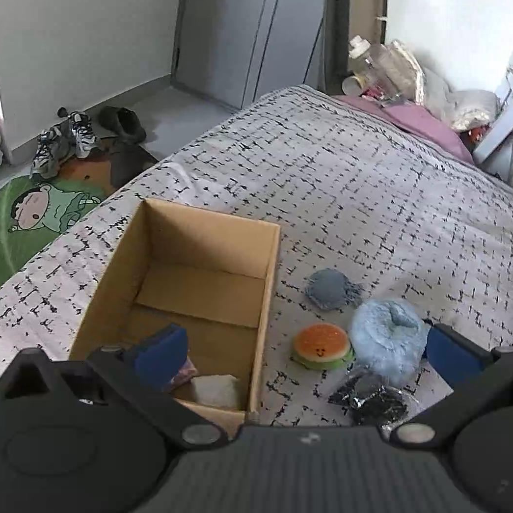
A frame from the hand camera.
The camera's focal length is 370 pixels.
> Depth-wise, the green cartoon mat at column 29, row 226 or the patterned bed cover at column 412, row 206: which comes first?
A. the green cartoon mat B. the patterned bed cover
B
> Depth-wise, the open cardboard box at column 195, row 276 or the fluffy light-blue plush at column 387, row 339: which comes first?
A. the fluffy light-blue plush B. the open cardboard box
A
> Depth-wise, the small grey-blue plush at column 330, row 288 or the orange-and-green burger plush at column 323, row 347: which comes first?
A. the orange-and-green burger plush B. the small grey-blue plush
A
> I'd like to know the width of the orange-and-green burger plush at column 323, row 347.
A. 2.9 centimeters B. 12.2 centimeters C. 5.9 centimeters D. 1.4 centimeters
C
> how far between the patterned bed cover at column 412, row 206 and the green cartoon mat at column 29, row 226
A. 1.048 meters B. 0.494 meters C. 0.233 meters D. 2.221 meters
A
